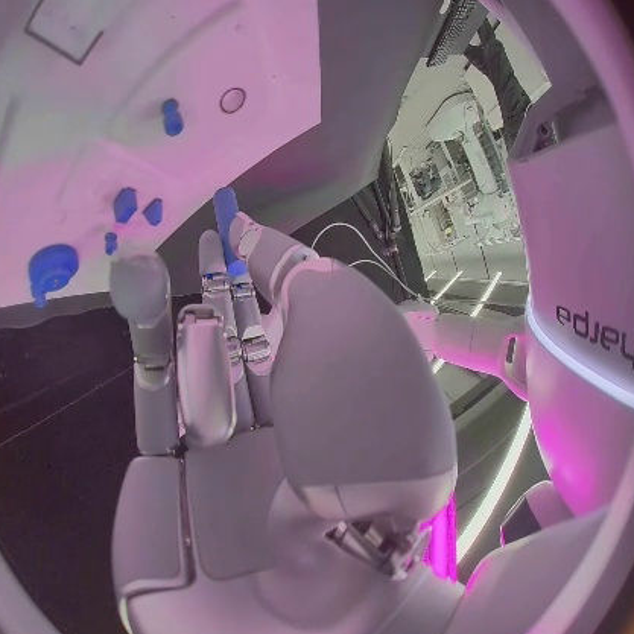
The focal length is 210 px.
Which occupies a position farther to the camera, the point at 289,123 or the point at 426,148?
the point at 426,148

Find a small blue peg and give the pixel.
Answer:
[225, 213]

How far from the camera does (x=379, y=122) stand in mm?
282

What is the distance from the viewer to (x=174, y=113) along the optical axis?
0.281ft

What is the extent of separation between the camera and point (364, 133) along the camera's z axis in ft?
0.961

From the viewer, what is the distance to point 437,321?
16.85 inches

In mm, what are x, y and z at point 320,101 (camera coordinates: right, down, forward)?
(9, -189, 178)

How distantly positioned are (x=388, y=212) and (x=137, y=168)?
2.275 feet

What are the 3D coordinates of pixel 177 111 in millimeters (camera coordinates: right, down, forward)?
(-89, -109, 88)

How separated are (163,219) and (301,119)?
19.4 centimetres

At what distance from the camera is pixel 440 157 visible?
100.16 inches

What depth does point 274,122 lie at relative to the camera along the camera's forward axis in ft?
0.569

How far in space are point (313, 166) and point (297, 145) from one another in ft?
0.292

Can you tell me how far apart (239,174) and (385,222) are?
572 millimetres

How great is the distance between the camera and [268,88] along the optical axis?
0.427ft

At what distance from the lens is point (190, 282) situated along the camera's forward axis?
0.462 m

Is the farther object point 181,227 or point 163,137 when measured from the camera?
point 181,227

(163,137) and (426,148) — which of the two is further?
(426,148)
